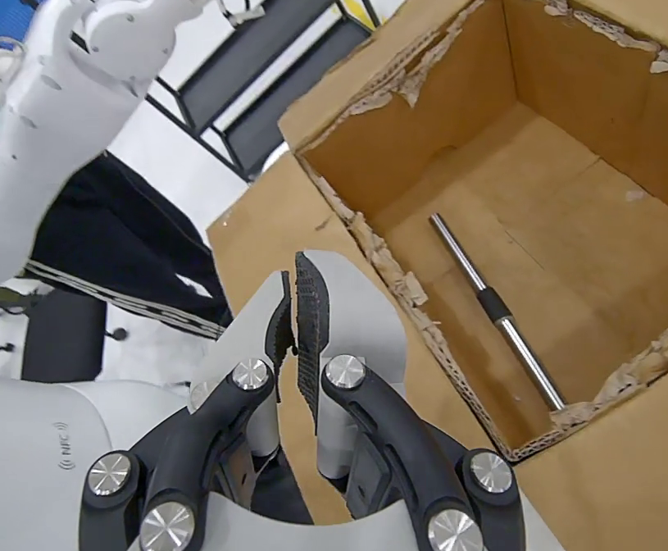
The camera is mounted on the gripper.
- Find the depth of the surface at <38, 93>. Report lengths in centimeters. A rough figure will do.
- It's about 35 centimeters away.
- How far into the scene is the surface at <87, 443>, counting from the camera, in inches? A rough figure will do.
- 12 inches from the camera.
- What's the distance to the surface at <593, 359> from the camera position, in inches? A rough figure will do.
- 13 inches.
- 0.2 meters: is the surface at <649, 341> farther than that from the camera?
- yes
